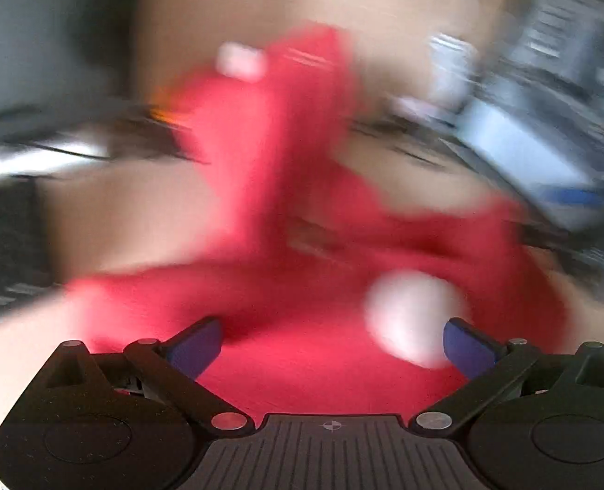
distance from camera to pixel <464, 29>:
43 cm
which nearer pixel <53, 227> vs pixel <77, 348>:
Pixel <77, 348>
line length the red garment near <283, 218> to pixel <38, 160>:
28 cm
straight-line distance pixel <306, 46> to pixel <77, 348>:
28 cm
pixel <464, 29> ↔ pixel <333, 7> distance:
23 cm
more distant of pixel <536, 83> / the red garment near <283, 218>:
Pixel <536, 83>
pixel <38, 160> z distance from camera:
29 cm
